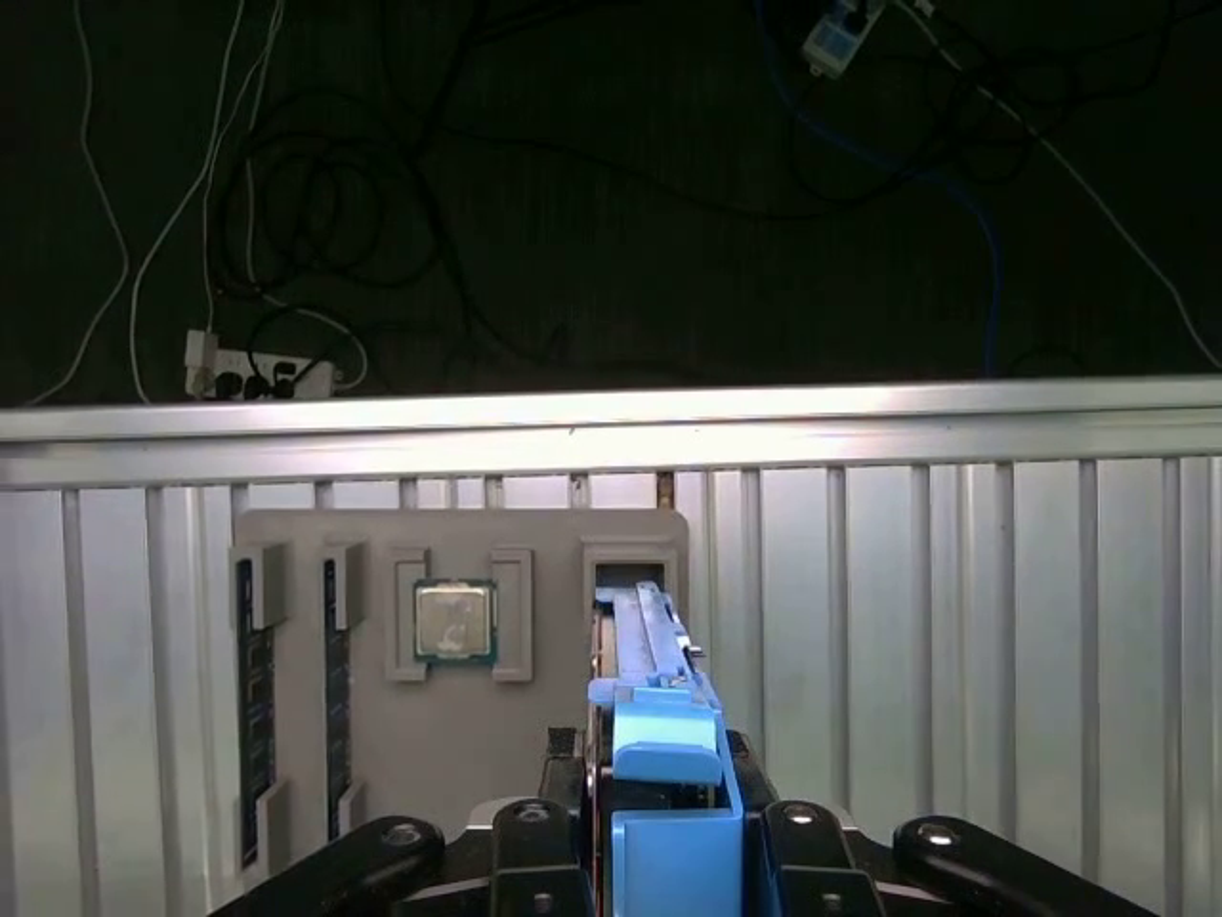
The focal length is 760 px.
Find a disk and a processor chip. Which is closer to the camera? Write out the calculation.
Disk: at (642, 640), depth ≈ 19.4 cm
Processor chip: at (455, 621), depth ≈ 33.4 cm
Compare the depths: 19.4 < 33.4
Closer to the camera: disk
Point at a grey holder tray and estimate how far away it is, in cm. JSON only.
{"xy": [516, 726], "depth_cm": 34.7}
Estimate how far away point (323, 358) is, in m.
1.179
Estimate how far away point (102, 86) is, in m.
1.181
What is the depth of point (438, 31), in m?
1.164
